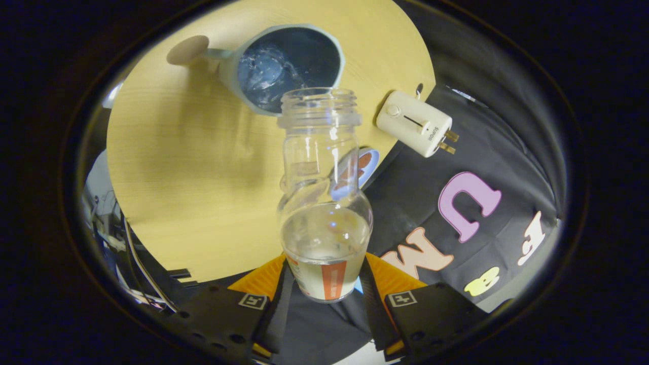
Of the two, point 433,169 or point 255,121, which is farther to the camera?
point 433,169

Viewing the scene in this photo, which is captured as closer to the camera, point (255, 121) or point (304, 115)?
point (304, 115)

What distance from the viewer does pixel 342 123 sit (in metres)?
0.07

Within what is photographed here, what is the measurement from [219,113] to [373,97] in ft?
1.03

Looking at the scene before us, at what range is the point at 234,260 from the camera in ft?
1.52

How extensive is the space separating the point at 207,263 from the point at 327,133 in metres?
0.56

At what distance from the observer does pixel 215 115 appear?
151mm

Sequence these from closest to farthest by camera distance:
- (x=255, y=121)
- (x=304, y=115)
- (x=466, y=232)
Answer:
(x=304, y=115)
(x=255, y=121)
(x=466, y=232)

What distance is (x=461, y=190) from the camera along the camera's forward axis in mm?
590

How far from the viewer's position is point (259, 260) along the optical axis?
0.61m

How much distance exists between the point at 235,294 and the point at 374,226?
0.84 m

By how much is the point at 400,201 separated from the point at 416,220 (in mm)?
138

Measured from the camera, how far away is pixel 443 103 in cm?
58.4

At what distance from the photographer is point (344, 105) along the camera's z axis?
2.72 inches

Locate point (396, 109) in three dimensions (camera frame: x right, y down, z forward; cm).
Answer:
(15.8, -20.9, 31.5)

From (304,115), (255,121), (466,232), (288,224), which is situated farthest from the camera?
(466,232)

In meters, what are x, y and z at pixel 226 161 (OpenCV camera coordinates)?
(-0.154, -0.048, 0.216)

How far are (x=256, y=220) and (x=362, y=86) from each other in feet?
1.40

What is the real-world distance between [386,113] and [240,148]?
0.33 m

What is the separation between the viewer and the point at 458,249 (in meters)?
0.57

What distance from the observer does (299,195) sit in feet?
0.29

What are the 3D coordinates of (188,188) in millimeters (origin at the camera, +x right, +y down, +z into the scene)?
(-219, 0, 192)

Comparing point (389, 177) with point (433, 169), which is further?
point (389, 177)
